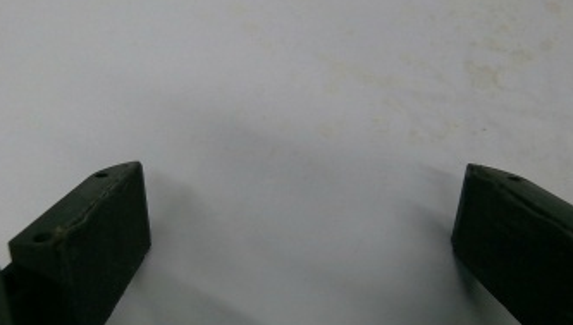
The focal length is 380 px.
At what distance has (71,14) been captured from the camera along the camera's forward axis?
0.459 ft

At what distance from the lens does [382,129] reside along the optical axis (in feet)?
0.41

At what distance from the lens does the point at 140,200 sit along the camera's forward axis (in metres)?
0.09

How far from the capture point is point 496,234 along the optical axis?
0.08 meters

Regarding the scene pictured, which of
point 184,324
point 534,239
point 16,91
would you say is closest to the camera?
point 534,239

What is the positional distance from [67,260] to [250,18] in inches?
4.43

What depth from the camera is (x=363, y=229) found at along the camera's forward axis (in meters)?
0.11

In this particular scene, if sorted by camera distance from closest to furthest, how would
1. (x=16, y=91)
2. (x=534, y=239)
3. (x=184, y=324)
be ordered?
(x=534, y=239) < (x=184, y=324) < (x=16, y=91)

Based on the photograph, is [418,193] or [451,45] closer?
[418,193]

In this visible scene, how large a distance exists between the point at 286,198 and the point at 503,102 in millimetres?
83

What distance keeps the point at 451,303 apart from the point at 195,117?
0.307 ft

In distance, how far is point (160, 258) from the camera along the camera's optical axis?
0.10 metres

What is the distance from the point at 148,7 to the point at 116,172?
0.293ft

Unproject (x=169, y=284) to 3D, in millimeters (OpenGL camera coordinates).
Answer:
(-32, -33, -99)

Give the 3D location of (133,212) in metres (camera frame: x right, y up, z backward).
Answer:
(-0.034, -0.011, -0.082)

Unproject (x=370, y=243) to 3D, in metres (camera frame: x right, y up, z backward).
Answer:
(0.024, -0.023, -0.107)

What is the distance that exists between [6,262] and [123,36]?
0.09 m

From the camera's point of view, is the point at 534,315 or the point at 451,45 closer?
the point at 534,315

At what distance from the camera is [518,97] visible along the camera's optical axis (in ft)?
0.43

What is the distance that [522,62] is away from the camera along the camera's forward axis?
13.9 cm

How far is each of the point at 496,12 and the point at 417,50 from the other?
40mm

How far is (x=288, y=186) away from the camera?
11.3 centimetres

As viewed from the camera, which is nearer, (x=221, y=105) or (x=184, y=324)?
(x=184, y=324)
